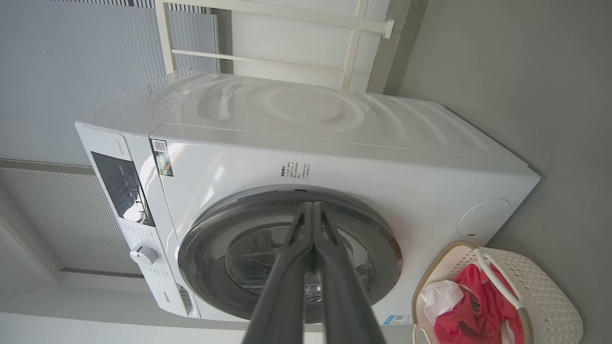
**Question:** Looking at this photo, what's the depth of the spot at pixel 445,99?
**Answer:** 73.5 centimeters

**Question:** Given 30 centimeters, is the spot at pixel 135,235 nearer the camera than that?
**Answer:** no

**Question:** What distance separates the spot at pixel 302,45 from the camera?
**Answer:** 110.8 centimeters

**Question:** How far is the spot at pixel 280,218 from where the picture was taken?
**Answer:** 43.4 centimeters

